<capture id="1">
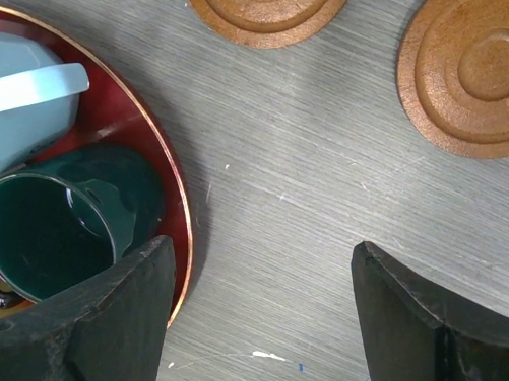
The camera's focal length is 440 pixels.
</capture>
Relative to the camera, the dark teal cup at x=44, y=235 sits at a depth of 29.8 cm.
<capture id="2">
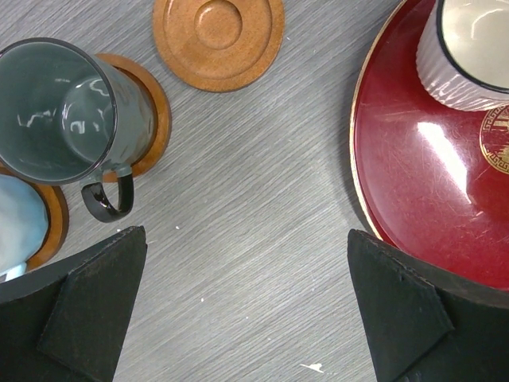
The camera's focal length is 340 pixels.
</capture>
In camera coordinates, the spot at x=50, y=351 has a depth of 7.8 cm.
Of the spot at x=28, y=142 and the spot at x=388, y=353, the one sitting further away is the spot at x=28, y=142.
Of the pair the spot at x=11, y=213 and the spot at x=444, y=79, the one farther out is the spot at x=11, y=213.
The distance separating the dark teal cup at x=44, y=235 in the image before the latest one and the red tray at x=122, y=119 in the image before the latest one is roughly 9.4 cm.
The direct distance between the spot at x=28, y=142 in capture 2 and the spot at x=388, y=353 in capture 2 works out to 25.8 cm.
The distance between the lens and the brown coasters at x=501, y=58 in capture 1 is 24.6 cm.
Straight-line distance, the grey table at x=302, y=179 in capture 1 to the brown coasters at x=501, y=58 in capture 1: 14.0 cm.
